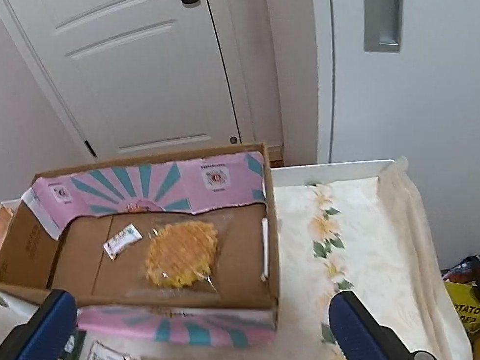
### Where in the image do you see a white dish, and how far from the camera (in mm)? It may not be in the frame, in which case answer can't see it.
can't see it

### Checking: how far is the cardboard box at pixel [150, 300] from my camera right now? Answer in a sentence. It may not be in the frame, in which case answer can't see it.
The depth is 239 mm.

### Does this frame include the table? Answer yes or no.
Yes

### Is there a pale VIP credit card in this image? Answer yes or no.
No

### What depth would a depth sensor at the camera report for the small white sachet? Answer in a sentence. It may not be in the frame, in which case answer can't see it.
Its depth is about 403 mm.

